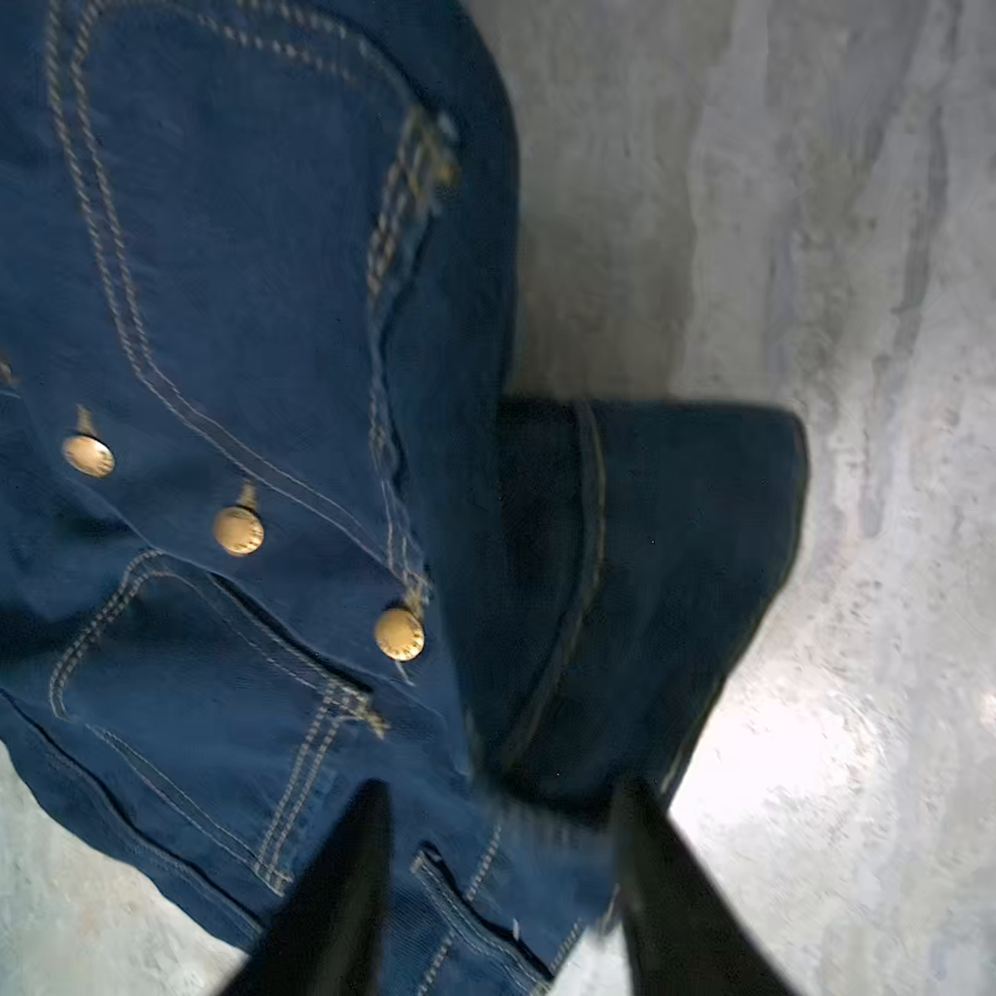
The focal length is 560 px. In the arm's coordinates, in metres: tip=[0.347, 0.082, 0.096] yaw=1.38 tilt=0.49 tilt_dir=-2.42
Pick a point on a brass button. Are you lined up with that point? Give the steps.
Brass button: pixel (394, 627)
Going straight down, the gripper lands at: (593, 617)
Error right in the picture ≈ -0.059 m
Error up in the picture ≈ -0.004 m
Picture right, in the arm's axes = (cos(yaw), sin(yaw)) = (cos(1.38), sin(1.38)) = (0.190, 0.982)
Picture up, in the arm's axes = (-sin(yaw), cos(yaw)) = (-0.982, 0.190)
Move = error right * picture right + error up * picture up = -0.059 * (0.190, 0.982) + (-0.004) * (-0.982, 0.190) = (-0.007, -0.059) m
Goal = tip + move = (0.347, 0.082) + (-0.007, -0.059) = (0.340, 0.023) m
Distance to move = sqrt((-0.007)^2 + (-0.059)^2) = 0.059 m
Lined up (within 0.02 m)? 0.059 >= 0.02, so no
